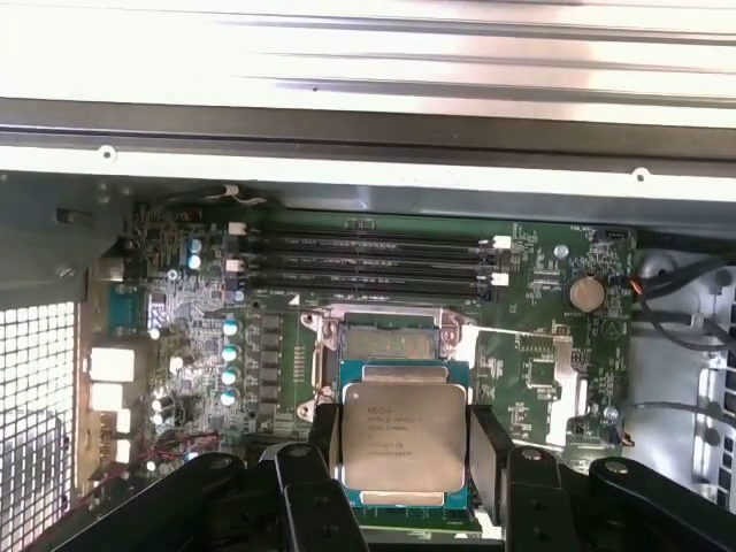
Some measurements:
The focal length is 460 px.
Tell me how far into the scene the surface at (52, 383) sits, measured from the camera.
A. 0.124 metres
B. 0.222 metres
B. 0.222 metres
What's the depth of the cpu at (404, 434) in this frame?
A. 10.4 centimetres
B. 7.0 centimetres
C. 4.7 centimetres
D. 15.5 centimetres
D. 15.5 centimetres
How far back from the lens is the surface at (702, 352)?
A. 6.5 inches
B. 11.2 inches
B. 11.2 inches
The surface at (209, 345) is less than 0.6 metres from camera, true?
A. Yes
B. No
A. Yes
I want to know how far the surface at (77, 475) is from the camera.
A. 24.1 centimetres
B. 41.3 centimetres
A. 24.1 centimetres
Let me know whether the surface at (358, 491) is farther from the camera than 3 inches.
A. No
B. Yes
B. Yes
